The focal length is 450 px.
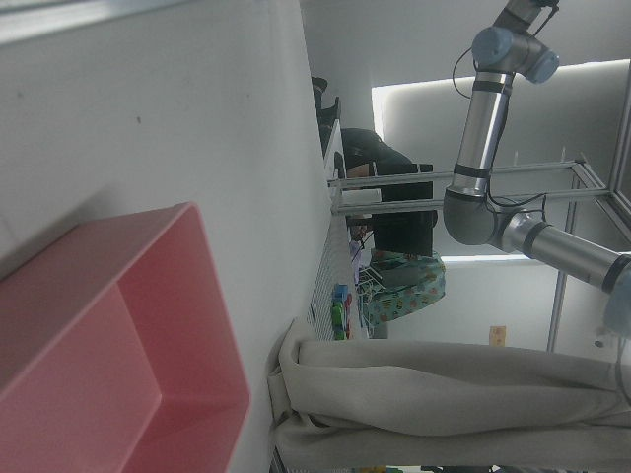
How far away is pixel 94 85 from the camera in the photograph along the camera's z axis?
417mm

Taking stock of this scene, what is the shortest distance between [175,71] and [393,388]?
0.62m

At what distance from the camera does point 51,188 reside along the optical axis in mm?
361

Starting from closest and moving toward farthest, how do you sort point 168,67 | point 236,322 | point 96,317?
1. point 96,317
2. point 168,67
3. point 236,322

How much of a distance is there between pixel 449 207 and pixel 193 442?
2.653ft

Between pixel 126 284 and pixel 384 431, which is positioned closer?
pixel 126 284

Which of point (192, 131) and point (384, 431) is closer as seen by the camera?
point (192, 131)

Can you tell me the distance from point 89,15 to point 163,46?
0.13 metres

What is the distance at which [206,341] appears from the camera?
17.73 inches

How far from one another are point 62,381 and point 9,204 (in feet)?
0.47

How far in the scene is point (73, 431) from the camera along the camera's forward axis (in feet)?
1.21

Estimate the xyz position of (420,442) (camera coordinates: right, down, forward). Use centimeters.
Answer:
(18.4, 37.3, 81.5)

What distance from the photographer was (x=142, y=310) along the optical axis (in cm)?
44.4

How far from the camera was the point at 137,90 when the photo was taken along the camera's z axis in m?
0.48

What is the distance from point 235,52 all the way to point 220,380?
552 mm

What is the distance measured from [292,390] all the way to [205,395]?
36.8 cm

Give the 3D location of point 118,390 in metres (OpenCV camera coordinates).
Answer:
(-0.187, 0.147, 0.427)

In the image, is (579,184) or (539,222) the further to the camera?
(579,184)

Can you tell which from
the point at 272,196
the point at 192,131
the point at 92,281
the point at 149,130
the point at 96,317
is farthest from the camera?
the point at 272,196

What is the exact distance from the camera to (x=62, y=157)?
374 mm

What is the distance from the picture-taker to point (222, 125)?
701 millimetres

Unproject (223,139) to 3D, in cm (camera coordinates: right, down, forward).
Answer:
(-14.6, -14.7, 70.2)

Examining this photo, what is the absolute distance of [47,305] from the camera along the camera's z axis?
0.848 feet
